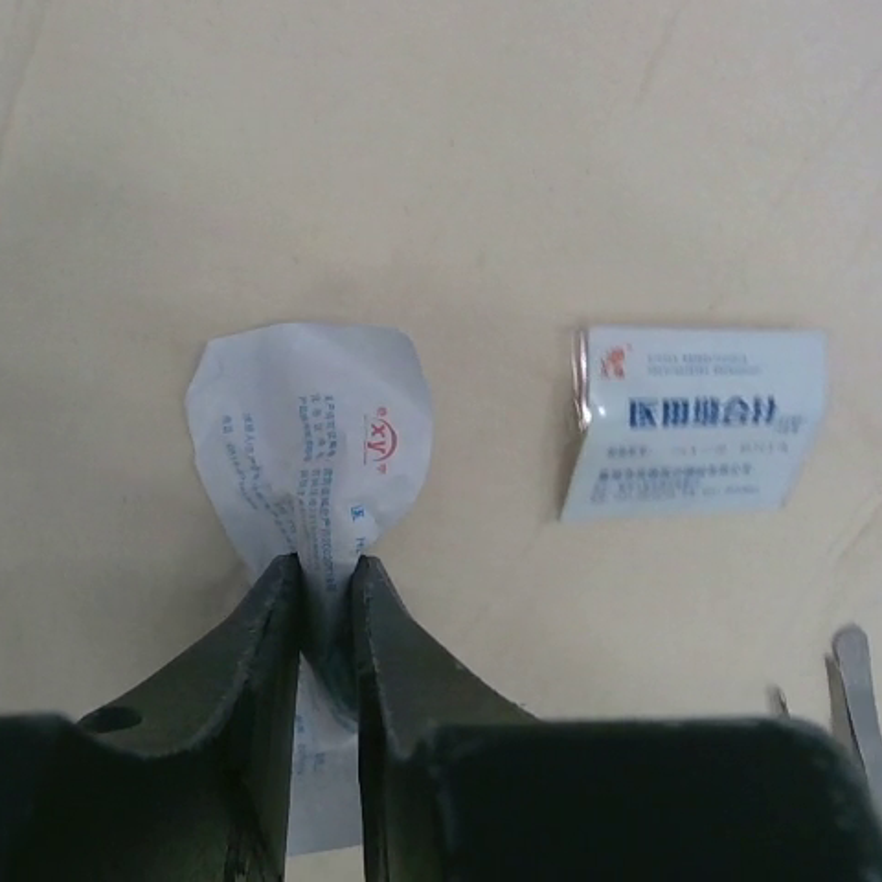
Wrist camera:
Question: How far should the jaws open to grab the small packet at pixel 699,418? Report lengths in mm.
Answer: about 45 millimetres

